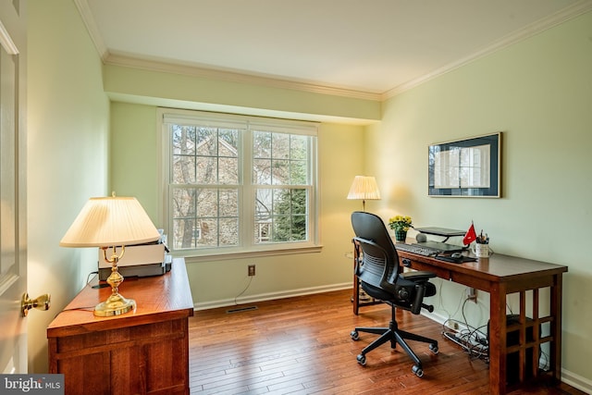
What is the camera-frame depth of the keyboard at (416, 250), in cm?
243.1
